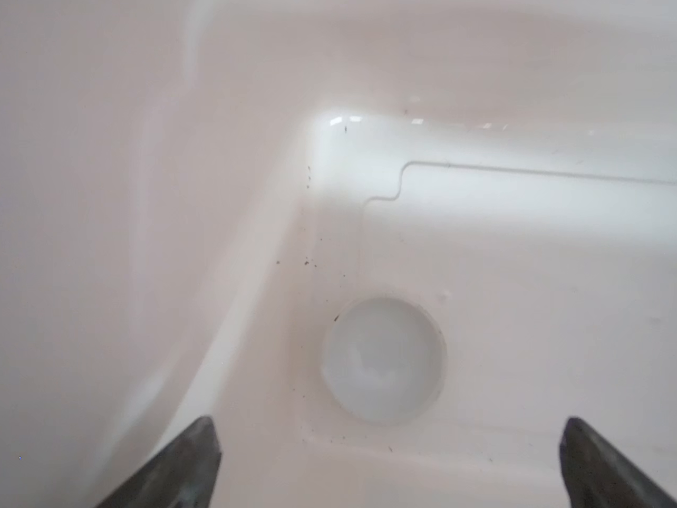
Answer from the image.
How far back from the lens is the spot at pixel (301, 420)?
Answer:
Approximately 22.1 cm.
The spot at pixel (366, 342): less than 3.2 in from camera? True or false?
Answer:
False
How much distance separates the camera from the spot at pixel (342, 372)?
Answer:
That's 21.0 cm.
